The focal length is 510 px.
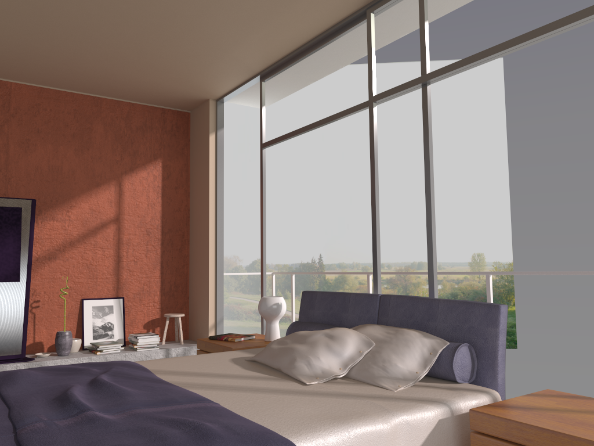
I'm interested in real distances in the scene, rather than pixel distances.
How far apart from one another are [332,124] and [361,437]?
22.1 m

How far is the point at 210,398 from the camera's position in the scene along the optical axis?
2223mm

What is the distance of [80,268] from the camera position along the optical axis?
573 cm

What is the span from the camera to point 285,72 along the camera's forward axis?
17.6 feet

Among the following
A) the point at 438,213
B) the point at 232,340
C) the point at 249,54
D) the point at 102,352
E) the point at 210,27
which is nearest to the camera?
the point at 232,340

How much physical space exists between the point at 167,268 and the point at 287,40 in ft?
10.3

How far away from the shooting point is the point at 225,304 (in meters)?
23.0

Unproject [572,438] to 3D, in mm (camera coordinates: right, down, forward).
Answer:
(904, 706, 1686)

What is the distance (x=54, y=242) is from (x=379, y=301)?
3974mm

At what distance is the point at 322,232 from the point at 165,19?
62.0 feet

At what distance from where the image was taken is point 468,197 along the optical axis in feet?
73.5

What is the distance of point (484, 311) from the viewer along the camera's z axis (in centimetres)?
255

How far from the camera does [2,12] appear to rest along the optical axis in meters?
4.05

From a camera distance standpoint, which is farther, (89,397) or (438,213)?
(438,213)

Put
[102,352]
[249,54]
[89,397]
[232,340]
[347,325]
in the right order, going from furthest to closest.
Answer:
[102,352] > [249,54] > [232,340] > [347,325] > [89,397]

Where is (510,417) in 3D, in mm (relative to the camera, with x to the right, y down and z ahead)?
(791, 718, 1903)

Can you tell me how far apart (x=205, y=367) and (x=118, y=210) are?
3601mm

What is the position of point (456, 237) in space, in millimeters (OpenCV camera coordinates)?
(6932, 616, 22315)

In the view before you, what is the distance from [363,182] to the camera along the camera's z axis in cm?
2288

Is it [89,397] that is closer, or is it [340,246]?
[89,397]

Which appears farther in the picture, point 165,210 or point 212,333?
point 165,210

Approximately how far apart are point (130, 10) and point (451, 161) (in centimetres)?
2030

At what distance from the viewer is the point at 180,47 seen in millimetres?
4733
